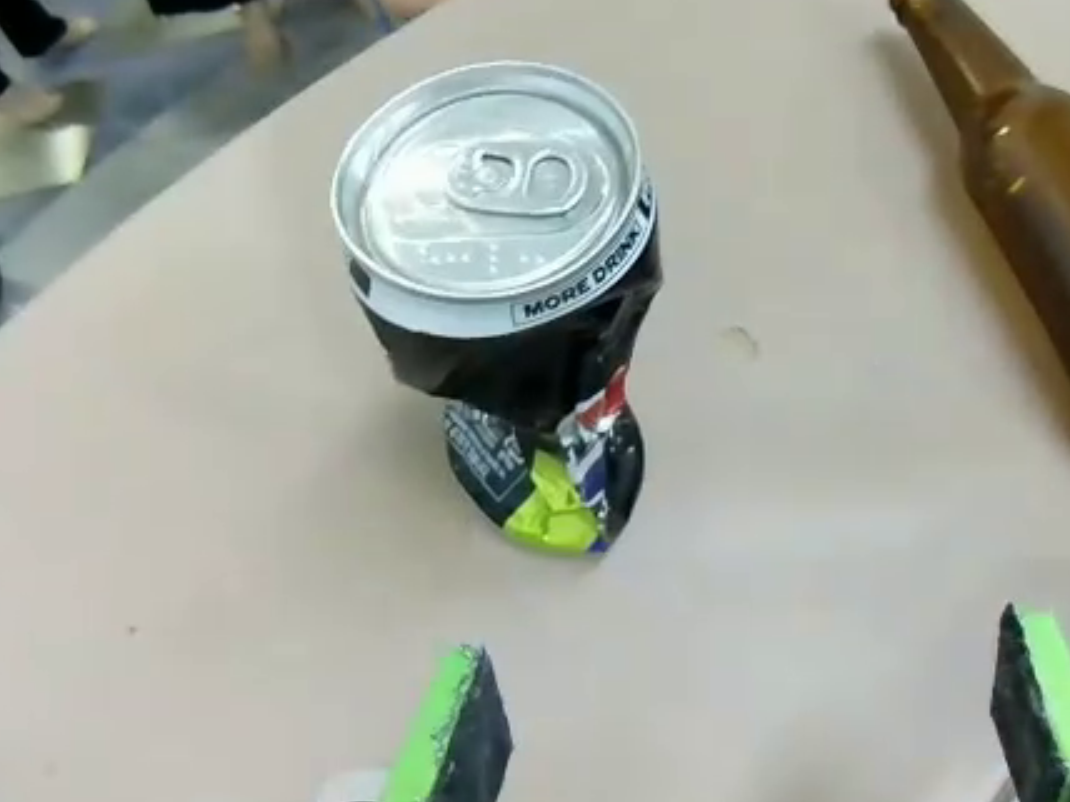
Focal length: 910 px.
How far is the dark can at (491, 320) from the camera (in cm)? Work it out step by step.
Real size ~ 4.9 cm
Edge pixels: (387, 352), (657, 270)
Apparent size = sqrt((657 - 387)**2 + (352 - 270)**2) = 282 px
Depth = focal length * real size / apparent size = 910 * 4.9 / 282 = 15.8 cm
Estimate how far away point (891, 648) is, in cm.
24.2
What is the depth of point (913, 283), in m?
0.291
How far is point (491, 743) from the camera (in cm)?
12.9
